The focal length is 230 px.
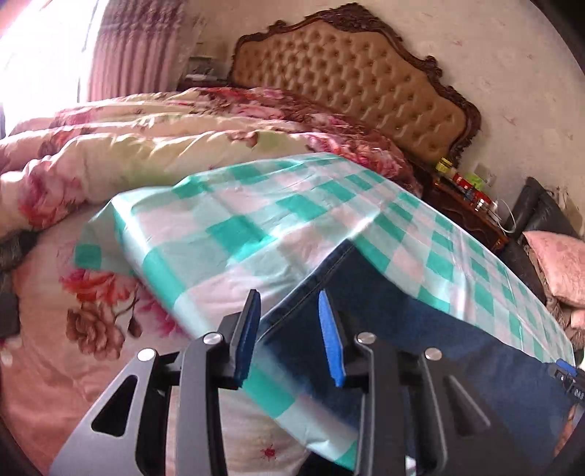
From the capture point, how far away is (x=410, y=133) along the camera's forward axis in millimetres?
1197

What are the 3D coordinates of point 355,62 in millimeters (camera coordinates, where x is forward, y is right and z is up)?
(1159, 443, 1234)

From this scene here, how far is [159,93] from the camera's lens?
86.7 centimetres

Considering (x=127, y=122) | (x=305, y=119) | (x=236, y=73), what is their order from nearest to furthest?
(x=127, y=122), (x=305, y=119), (x=236, y=73)

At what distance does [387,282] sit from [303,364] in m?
0.137

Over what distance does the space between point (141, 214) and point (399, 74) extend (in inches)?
62.74

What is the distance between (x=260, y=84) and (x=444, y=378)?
6.992 ft

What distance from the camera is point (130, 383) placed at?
4.9cm

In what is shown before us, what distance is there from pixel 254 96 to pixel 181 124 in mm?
757

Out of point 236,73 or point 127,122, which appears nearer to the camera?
point 127,122

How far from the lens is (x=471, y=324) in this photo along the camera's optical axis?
20.6cm

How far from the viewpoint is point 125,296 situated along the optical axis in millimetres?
255

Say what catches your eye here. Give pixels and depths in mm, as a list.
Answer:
- tufted headboard (351,81): 1247 mm
- jeans (421,311): 216 mm
- floral quilt (128,147): 331 mm

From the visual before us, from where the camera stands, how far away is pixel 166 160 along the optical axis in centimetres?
37.3

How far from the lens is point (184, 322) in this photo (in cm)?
15.5

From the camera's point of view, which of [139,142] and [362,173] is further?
[362,173]

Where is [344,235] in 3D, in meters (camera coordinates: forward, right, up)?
(0.295, 0.071, 0.006)

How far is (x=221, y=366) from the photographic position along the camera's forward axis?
0.067 m
